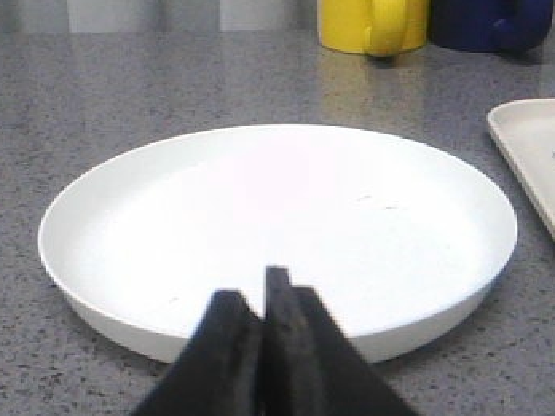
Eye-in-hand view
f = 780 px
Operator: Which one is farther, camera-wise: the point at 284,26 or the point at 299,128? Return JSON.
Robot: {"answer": "point at 284,26"}
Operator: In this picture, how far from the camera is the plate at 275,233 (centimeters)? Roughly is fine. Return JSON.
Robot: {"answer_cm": 34}
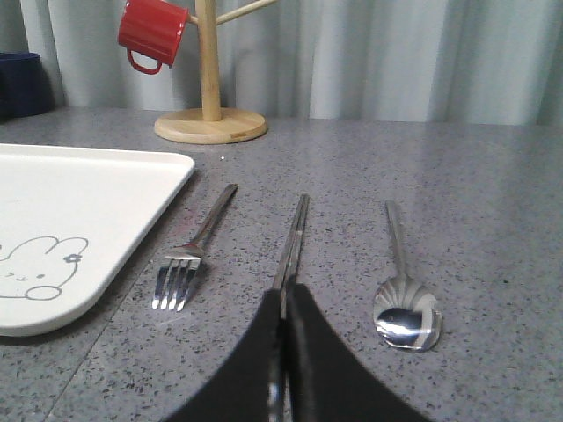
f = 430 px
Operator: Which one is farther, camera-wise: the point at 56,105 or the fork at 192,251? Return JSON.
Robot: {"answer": "point at 56,105"}
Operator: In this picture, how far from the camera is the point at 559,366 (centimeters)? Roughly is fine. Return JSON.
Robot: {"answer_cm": 22}
